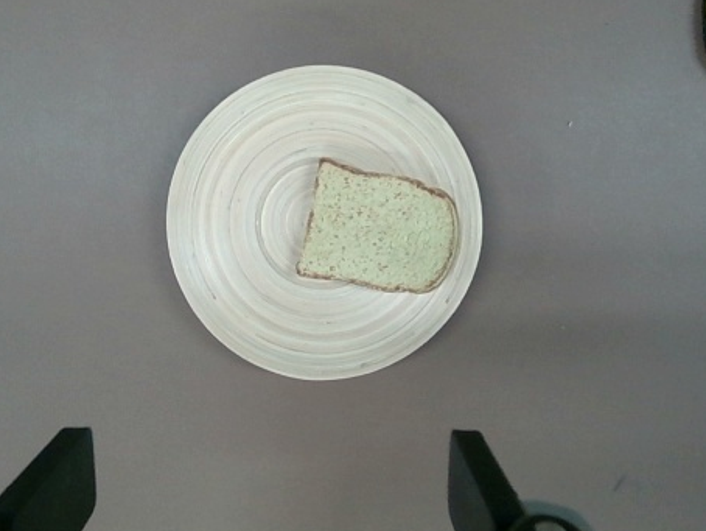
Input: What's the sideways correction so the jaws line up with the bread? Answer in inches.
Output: 3.2 right
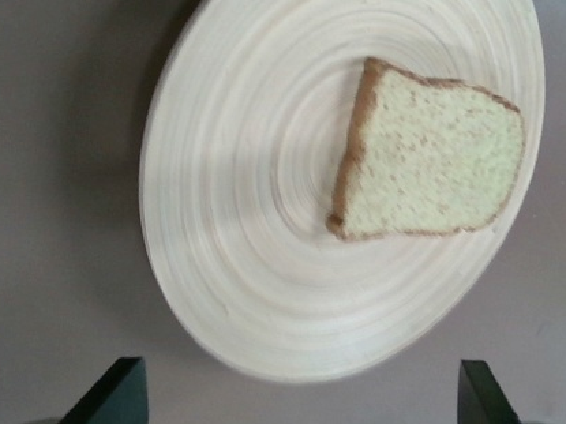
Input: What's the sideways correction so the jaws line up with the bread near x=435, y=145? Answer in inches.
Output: 3.1 right
